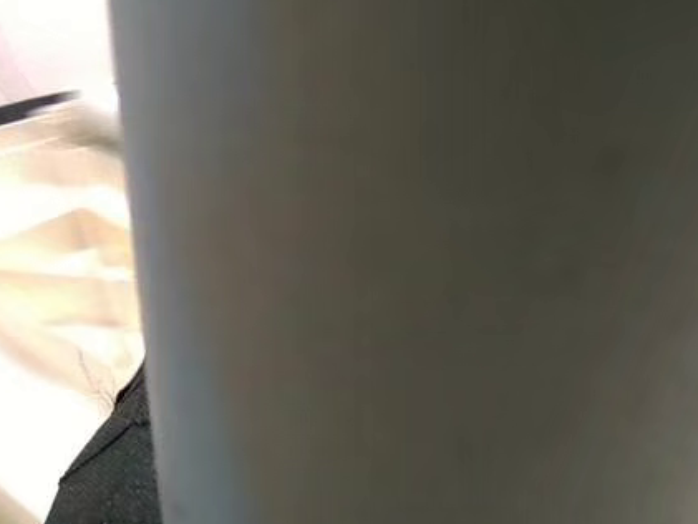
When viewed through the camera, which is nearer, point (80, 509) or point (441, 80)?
point (441, 80)

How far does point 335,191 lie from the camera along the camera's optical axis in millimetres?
43

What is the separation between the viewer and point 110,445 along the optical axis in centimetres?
7.2

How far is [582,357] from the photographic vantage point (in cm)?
4.7

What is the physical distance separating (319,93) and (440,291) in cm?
1.5

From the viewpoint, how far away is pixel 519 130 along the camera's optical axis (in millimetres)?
40

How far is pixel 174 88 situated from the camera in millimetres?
45

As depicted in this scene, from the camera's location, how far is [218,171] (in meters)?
0.045

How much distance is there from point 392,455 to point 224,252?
0.063 feet

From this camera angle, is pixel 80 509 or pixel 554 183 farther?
pixel 80 509

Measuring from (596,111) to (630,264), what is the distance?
0.011 meters

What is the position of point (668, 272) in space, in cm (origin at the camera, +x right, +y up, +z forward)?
(2.1, -0.1, 4.6)

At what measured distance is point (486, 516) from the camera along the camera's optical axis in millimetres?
52

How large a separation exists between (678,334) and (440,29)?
2.7 cm

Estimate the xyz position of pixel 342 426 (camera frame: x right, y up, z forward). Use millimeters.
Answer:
(-1, -12, 49)

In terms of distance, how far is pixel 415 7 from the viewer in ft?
0.126

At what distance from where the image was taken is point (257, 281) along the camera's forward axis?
0.047 meters

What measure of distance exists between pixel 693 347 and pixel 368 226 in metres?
0.025

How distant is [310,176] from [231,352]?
15 millimetres

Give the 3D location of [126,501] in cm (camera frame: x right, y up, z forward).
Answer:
(-2.2, -2.3, 6.4)

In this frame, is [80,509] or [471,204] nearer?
[471,204]
